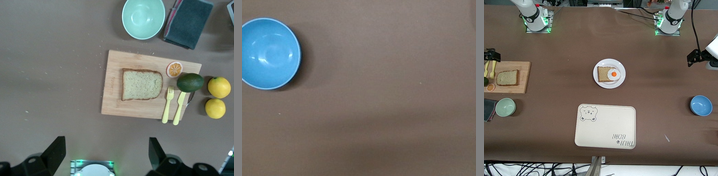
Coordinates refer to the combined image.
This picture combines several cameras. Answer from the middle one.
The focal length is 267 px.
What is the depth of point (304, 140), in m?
0.565
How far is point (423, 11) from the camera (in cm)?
53.4
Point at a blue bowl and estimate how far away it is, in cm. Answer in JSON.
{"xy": [265, 53], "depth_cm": 54.0}
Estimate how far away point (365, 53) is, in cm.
54.5
